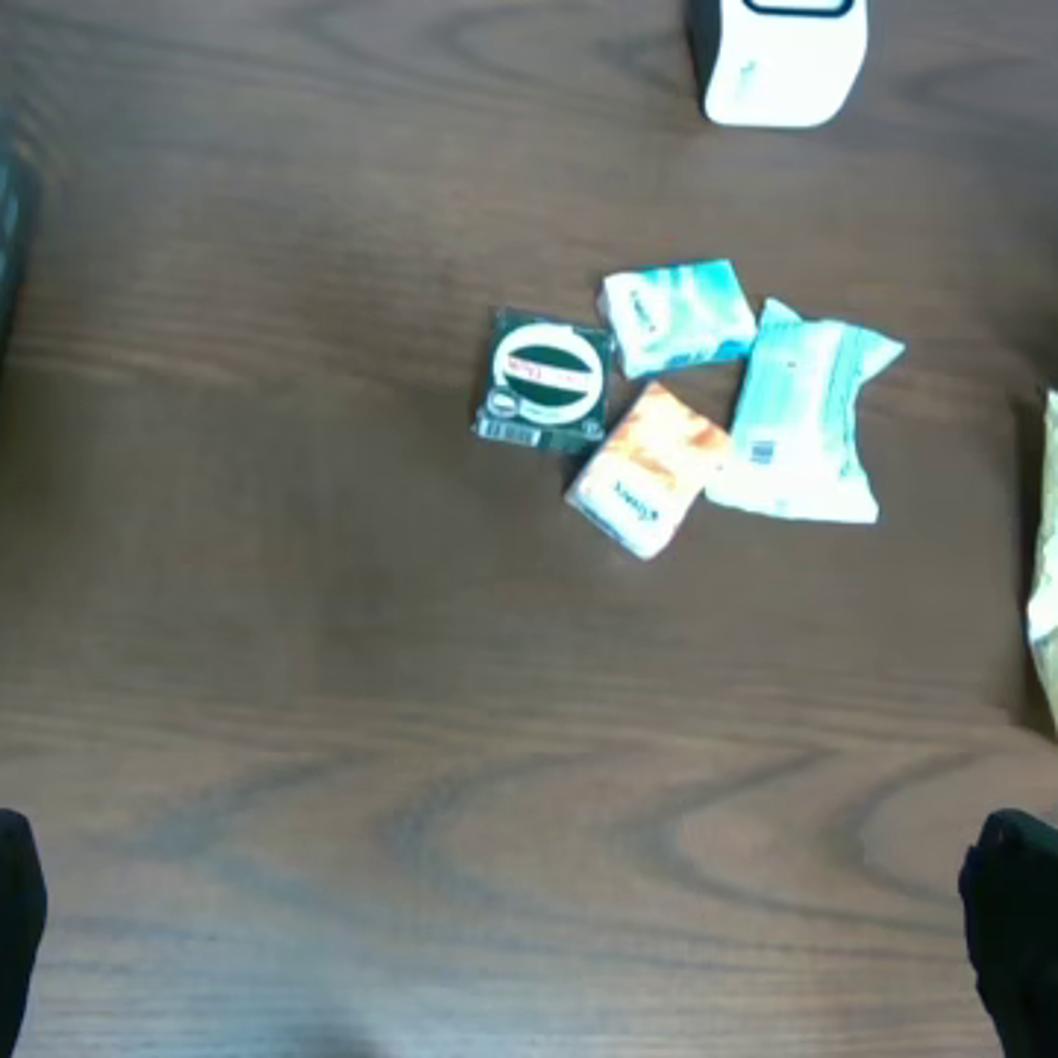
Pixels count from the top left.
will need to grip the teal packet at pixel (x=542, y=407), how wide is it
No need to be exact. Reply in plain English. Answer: 6 centimeters
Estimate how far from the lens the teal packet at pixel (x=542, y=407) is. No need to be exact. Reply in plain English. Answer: It's roughly 47 centimeters from the lens.
